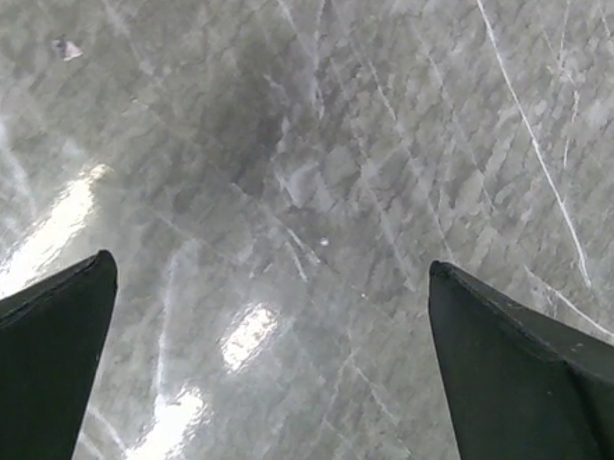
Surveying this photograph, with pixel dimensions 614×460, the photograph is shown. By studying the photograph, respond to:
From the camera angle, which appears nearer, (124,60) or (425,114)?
(124,60)

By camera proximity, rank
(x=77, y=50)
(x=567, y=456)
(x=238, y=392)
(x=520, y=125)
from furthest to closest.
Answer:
1. (x=520, y=125)
2. (x=238, y=392)
3. (x=77, y=50)
4. (x=567, y=456)

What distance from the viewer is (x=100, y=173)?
26.3 centimetres

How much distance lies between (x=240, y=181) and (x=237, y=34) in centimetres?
7.5

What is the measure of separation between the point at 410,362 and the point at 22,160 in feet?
0.761

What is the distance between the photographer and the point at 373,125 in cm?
29.5

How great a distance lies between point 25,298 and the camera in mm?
106

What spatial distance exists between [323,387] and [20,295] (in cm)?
22.2

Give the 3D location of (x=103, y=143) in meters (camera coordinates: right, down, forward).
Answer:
(-0.100, -0.042, 0.262)

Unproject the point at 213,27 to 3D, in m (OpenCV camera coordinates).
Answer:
(-0.047, -0.102, 0.268)

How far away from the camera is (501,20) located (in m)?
0.307

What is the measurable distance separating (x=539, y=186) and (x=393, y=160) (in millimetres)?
95

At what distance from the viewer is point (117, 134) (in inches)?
10.35

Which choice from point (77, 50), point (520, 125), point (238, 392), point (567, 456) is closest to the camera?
point (567, 456)

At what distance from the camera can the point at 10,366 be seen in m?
0.094

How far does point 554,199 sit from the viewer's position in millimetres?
330

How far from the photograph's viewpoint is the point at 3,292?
258 millimetres

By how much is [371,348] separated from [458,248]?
7.6cm

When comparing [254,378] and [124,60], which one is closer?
[124,60]

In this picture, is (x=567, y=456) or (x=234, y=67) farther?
(x=234, y=67)

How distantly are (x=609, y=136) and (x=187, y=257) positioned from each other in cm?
26.3

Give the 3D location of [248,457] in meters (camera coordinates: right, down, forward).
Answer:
(-0.032, 0.124, 0.300)

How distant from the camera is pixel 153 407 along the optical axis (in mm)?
283
